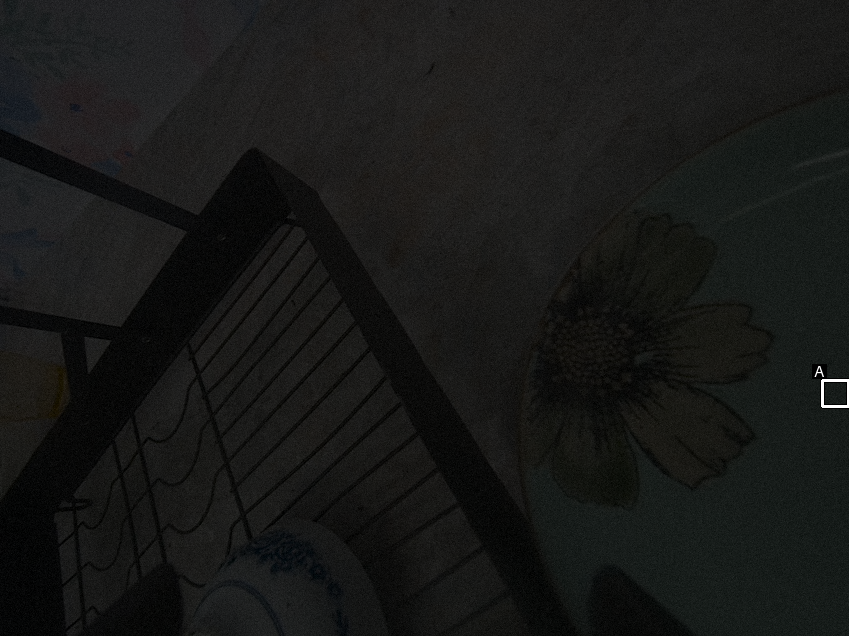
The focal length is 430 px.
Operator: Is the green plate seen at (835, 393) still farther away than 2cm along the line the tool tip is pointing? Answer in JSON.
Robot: {"estimate": true}
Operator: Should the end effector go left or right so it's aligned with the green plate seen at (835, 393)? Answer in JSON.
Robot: {"estimate": "right"}
